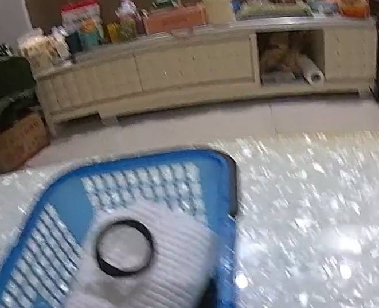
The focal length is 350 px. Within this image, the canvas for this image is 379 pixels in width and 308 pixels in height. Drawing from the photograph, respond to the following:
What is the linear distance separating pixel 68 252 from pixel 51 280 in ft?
0.109

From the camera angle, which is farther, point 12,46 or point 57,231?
point 12,46

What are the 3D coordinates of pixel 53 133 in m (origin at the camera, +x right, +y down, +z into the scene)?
(-0.754, -0.144, 1.880)

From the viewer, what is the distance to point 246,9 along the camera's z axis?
5.077 feet

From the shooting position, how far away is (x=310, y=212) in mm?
395

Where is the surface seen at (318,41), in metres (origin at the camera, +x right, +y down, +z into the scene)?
(0.609, -0.592, 1.611)

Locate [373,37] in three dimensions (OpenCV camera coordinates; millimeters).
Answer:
(844, -618, 1481)

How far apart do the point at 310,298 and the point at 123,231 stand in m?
0.190

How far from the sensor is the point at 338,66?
159.3 cm

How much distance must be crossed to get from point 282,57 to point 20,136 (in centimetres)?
139.1

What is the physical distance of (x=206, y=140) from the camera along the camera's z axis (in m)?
1.488

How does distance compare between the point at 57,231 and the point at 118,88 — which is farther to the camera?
the point at 118,88

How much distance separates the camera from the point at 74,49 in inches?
65.60

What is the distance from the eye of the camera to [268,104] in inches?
66.32

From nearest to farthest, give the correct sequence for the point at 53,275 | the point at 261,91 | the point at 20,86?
the point at 53,275, the point at 20,86, the point at 261,91

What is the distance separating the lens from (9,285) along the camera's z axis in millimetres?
208

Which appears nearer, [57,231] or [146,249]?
[146,249]

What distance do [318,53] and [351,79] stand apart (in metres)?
0.212

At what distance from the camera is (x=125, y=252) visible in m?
0.218

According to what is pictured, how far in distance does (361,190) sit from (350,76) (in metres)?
1.400

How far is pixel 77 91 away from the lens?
5.737 ft

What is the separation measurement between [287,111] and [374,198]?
1247 mm

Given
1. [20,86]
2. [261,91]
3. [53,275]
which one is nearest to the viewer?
[53,275]
